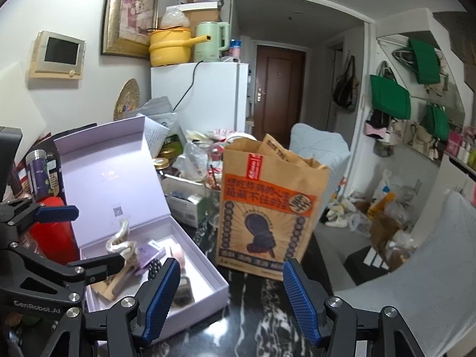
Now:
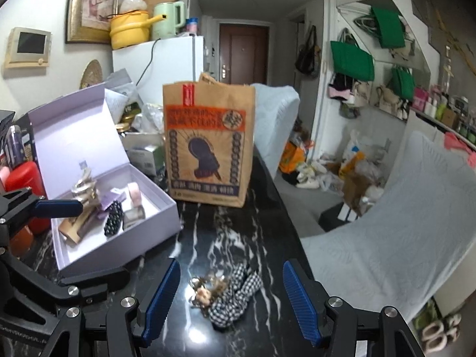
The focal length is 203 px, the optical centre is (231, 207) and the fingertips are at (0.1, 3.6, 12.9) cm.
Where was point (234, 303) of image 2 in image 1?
out of view
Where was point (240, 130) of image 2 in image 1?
[306, 215]
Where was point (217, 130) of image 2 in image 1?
[281, 211]
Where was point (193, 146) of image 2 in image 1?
[250, 222]
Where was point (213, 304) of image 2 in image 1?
out of view
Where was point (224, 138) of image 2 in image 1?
[287, 219]
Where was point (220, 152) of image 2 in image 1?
[279, 233]
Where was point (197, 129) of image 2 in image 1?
[258, 206]
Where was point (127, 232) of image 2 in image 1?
[176, 314]
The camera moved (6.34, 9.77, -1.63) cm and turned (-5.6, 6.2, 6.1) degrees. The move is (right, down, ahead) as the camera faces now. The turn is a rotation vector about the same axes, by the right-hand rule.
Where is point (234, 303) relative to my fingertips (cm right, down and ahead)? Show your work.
Same point in image 1: out of view, so can't triangulate
Estimated depth ≈ 22.6 cm
Right of the camera ≈ 0.3 cm
Down from the camera ≈ 11.6 cm
From the fingertips = (right, down, depth) − fingertips = (0.3, 11.6, 22.6) − (0.1, 3.6, 12.9) = (0.2, 8.0, 9.7) cm
Would closing now pinch that exact spot? no
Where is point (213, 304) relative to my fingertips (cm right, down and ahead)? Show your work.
Same point in image 1: out of view, so can't triangulate
Estimated depth ≈ 21.9 cm
Right of the camera ≈ -2.1 cm
Down from the camera ≈ 11.4 cm
From the fingertips = (right, down, depth) − fingertips = (-2.1, 11.4, 21.9) − (0.1, 3.6, 12.9) = (-2.2, 7.8, 9.0) cm
Would closing now pinch that exact spot? no
